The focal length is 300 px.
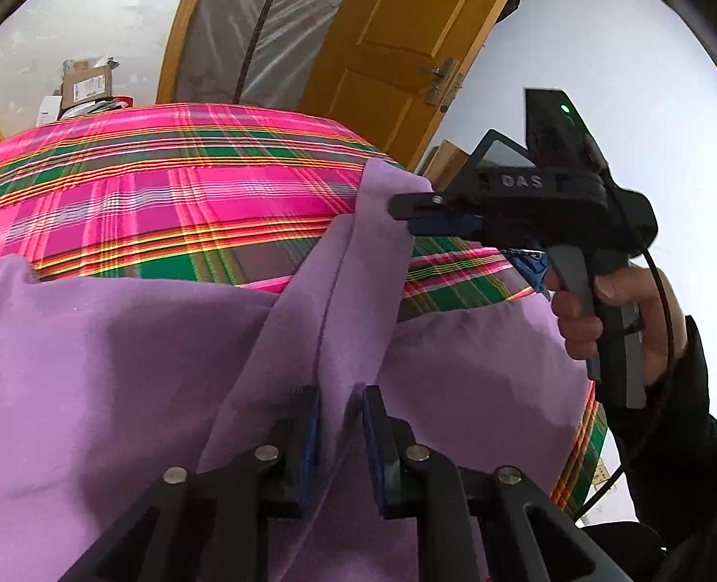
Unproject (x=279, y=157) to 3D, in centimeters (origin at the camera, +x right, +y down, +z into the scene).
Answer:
(-9.4, -16.7, 33.5)

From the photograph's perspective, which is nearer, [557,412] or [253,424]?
[253,424]

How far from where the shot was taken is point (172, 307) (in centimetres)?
13.0

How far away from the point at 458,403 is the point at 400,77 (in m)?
1.126

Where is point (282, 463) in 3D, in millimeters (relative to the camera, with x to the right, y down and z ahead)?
(-20, 47, 71)

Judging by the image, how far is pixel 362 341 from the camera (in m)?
0.154

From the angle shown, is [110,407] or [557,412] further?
[557,412]

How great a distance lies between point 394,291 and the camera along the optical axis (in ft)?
0.639

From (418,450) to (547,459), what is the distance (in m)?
0.168

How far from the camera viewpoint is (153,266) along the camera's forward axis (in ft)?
0.505

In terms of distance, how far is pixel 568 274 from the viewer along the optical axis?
0.155 metres

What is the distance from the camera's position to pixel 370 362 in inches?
5.84

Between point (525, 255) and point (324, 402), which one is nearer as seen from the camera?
point (324, 402)

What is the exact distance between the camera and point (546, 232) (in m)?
0.151

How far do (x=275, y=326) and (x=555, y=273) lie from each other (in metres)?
0.174

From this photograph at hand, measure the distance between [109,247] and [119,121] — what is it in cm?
33.5

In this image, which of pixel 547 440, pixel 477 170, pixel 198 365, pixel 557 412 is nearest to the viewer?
pixel 198 365

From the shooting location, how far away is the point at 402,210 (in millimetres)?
199

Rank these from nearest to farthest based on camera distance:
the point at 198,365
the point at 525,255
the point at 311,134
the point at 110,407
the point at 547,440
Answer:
the point at 110,407, the point at 198,365, the point at 547,440, the point at 311,134, the point at 525,255

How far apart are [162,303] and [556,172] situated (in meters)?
0.214

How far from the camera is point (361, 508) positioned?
0.103 meters

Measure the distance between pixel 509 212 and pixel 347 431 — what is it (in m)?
0.139

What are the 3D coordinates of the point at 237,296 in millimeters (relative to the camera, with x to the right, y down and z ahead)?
(-64, 2, 150)
